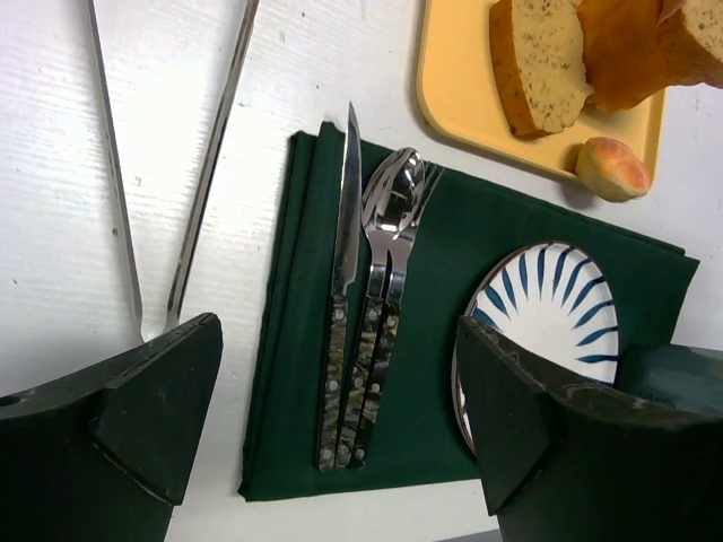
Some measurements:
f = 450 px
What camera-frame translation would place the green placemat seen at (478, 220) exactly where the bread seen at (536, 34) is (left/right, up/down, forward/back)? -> Right 4.7 cm; up 14.5 cm; forward 0.5 cm
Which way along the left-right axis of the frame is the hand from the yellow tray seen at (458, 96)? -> Left
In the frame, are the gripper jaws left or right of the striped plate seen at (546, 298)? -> Left
